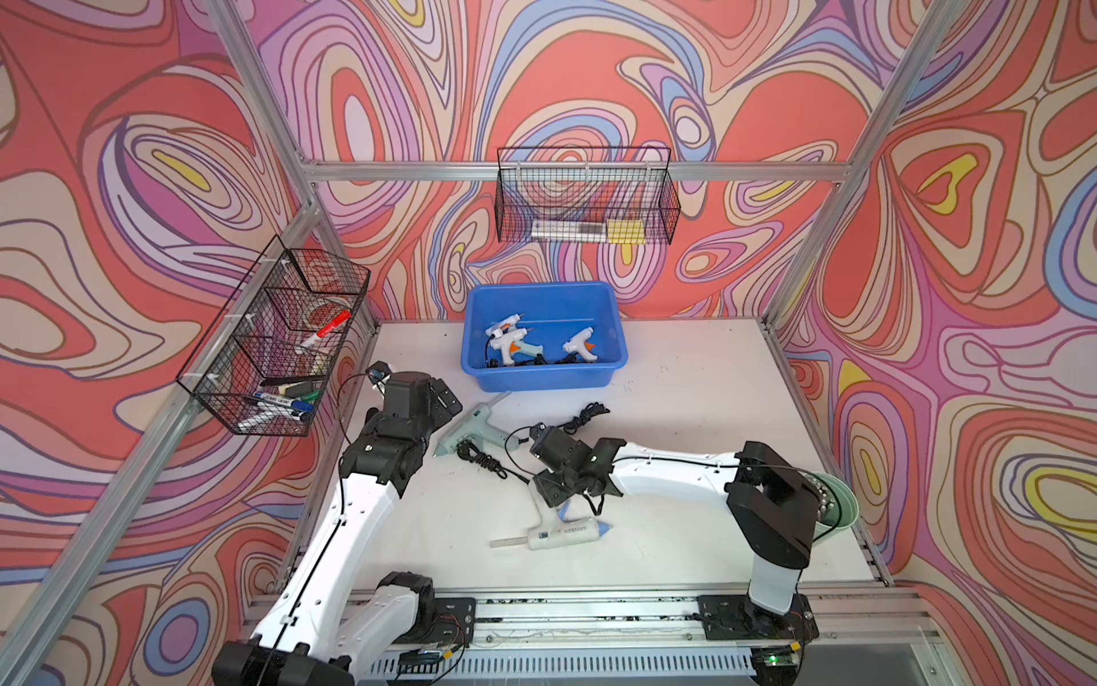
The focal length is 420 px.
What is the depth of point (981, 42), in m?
0.66
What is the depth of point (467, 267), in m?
1.13
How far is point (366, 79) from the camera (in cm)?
79.9
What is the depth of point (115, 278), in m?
0.53
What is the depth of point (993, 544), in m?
0.64
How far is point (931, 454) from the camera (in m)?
0.74
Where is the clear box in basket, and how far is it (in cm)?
(541, 231), 83.8 cm
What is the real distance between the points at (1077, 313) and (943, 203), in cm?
27.8
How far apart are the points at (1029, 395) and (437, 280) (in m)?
1.17
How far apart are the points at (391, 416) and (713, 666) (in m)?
0.68
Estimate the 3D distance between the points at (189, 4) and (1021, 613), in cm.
154.4
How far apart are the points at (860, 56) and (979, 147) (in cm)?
27.5
